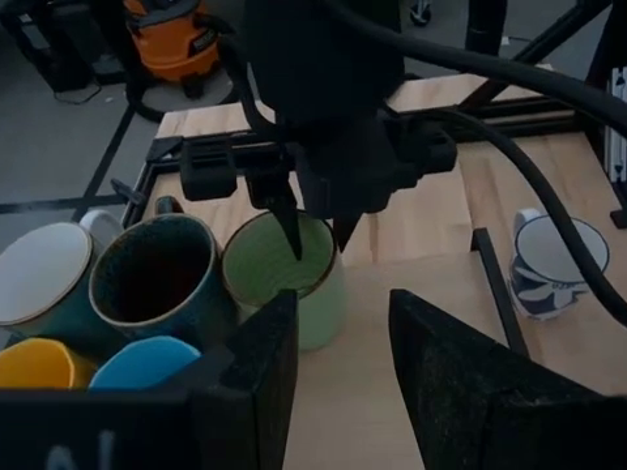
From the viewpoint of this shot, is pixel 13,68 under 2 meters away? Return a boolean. false
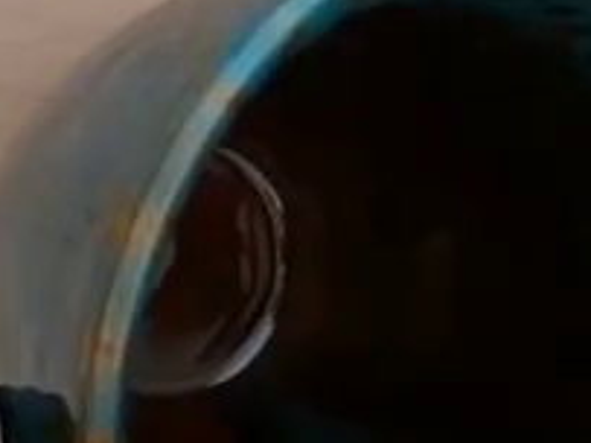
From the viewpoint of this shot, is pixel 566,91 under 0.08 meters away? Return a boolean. false
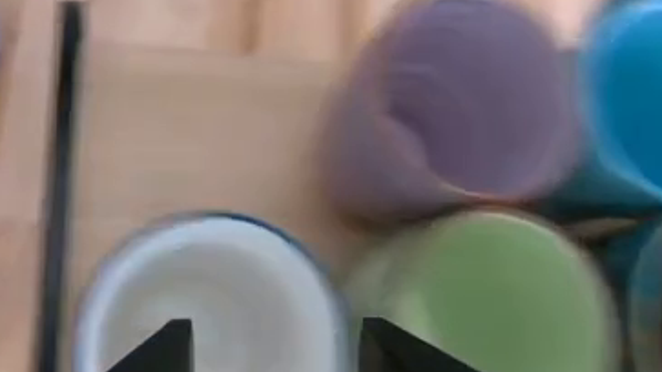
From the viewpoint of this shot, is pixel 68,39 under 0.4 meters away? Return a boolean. true
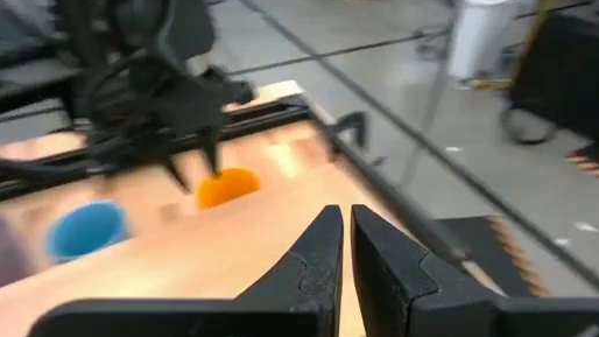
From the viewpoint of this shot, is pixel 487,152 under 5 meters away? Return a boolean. true
